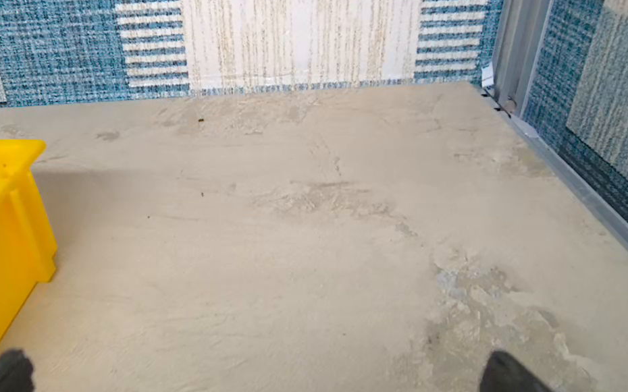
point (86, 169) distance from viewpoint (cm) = 36.6
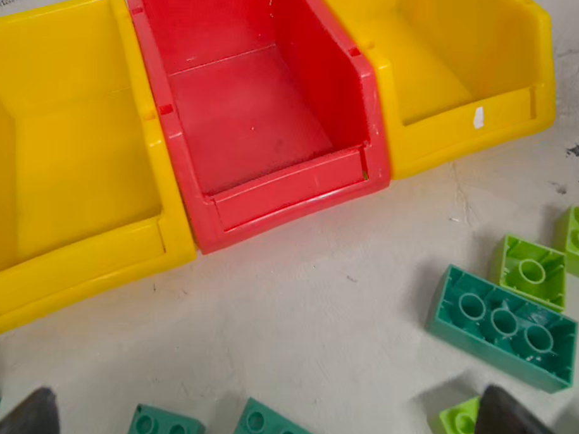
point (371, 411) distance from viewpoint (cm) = 23.0
